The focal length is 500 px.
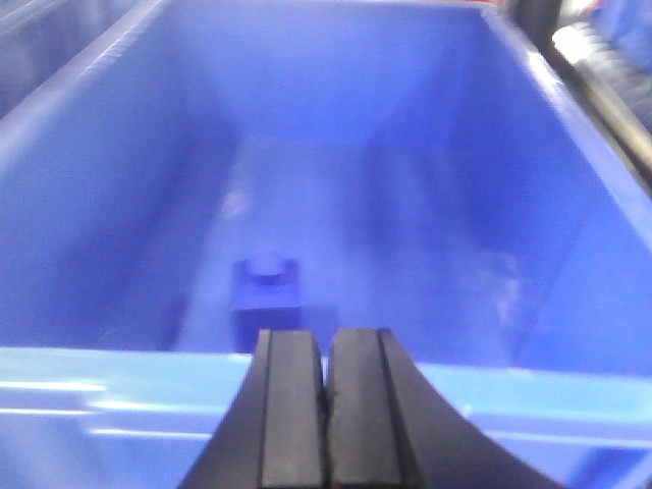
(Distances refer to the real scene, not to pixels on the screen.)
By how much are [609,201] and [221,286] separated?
11.33 inches

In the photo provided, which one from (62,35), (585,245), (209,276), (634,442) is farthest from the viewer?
(62,35)

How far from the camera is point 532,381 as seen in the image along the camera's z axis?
0.579 feet

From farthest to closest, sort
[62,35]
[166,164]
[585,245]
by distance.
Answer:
1. [62,35]
2. [166,164]
3. [585,245]

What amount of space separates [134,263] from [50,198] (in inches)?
5.37

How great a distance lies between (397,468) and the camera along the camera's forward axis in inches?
2.94

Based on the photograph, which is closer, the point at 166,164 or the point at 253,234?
the point at 253,234

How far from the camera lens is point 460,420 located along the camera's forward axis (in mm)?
79

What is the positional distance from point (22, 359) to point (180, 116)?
16.86 inches

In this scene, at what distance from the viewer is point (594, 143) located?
310 mm

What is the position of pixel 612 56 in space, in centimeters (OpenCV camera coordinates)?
(49.8, -29.9, 88.5)

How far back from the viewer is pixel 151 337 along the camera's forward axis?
376 millimetres

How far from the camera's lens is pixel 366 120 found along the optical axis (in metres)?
0.60

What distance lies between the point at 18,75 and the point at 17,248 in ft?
0.97

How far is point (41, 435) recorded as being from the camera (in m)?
0.19

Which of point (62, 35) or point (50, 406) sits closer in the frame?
point (50, 406)

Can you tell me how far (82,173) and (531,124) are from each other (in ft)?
1.06

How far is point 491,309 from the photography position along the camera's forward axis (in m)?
0.41

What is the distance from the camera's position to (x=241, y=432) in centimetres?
7.9

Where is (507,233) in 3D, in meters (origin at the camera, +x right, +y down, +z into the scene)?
(0.147, 0.004, 0.409)

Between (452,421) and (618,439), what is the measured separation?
0.12 meters

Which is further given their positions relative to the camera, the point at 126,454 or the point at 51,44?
the point at 51,44

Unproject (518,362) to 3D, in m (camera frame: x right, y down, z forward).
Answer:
(0.139, 0.097, 0.368)
